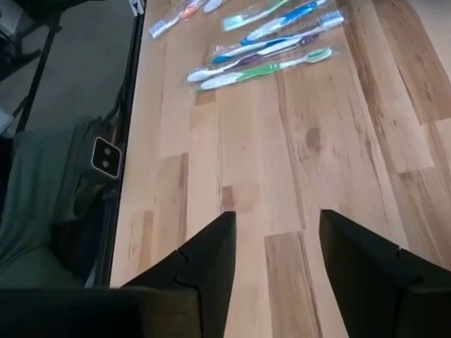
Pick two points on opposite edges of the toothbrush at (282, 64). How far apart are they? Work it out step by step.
Real span ≈ 18.6 cm
Endpoints: (198, 87), (332, 51)
Span in pixels = √((332 - 198)² + (87 - 51)²) = 139 px
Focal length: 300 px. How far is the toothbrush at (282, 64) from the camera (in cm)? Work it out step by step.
Depth = focal length · real span / span in pixels = 300 · 18.6 / 139 = 40.1 cm
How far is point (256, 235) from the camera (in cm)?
31.6
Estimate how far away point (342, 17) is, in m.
0.399
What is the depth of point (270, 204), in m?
0.326
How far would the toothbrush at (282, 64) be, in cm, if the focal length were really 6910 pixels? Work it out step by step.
Depth = focal length · real span / span in pixels = 6910 · 18.6 / 139 = 924.6 cm
